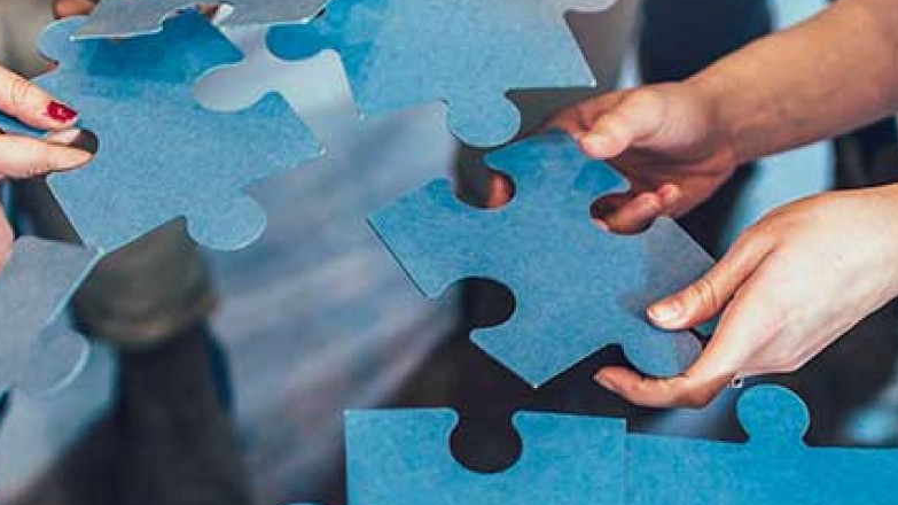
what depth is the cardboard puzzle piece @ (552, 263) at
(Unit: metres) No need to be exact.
1.31 m

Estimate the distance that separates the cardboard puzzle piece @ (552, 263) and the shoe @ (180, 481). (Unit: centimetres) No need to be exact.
54 cm

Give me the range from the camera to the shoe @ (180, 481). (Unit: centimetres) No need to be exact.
173 cm

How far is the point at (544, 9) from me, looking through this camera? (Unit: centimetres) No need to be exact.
141 cm

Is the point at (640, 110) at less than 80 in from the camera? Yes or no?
yes

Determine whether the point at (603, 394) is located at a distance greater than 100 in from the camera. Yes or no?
no

